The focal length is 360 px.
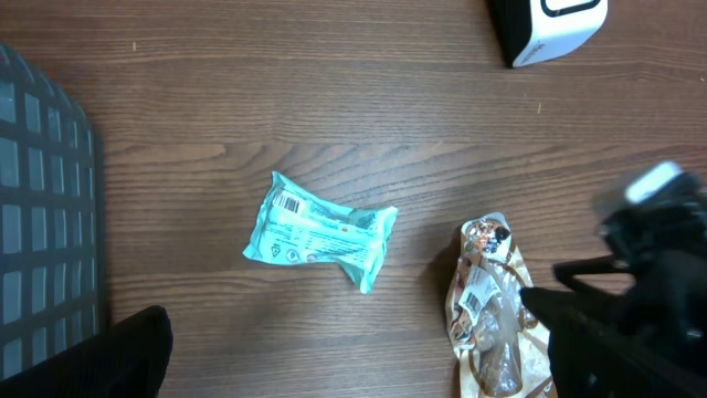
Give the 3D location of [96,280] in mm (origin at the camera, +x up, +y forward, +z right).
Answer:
(-69, 306, -223)

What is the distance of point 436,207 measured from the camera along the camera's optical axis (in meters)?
0.38

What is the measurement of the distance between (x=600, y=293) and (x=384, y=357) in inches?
8.00

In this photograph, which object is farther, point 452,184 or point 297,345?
point 452,184

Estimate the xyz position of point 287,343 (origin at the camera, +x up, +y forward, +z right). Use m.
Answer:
(-0.139, 0.347, -0.066)

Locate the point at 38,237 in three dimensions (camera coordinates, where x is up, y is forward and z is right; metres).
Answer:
(-0.024, 0.227, -0.203)

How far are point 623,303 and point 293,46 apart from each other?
34.9cm

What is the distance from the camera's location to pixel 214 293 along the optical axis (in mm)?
340

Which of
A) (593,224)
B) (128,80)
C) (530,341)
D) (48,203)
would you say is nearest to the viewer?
(48,203)

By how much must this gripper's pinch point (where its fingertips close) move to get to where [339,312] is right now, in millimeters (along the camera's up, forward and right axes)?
(-78, 261, -15)

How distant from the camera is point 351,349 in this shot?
35.6 cm

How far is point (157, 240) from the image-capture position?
0.34 meters

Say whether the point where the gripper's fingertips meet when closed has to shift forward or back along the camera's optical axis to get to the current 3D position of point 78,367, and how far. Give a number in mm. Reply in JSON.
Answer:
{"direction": "back", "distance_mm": 31}

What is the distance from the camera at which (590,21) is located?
357 millimetres

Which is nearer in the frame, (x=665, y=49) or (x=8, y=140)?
(x=8, y=140)

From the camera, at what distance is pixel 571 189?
407 mm

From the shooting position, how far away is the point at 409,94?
38.5cm

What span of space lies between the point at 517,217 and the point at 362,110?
0.675 feet

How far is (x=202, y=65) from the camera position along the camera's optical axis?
354 mm

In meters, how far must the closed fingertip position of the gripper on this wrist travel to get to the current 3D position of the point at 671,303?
0.18

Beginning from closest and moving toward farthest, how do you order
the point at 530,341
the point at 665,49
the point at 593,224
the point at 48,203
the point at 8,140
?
1. the point at 8,140
2. the point at 48,203
3. the point at 530,341
4. the point at 593,224
5. the point at 665,49

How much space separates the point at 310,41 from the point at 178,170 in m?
0.19

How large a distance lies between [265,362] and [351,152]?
0.730 ft

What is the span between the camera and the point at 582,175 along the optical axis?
16.19 inches

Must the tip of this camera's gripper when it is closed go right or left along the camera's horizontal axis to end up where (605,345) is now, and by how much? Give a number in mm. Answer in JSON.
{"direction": "right", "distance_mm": 51}

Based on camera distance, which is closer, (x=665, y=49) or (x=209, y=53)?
(x=209, y=53)

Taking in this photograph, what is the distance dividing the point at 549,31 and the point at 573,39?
4.9 centimetres
